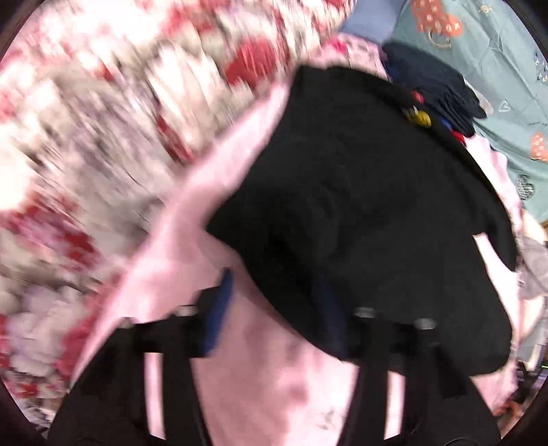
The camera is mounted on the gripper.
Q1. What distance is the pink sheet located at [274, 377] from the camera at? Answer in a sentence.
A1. The distance from the camera to the pink sheet located at [274, 377] comes out to 120 mm.

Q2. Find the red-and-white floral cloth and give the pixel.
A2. [103, 137]

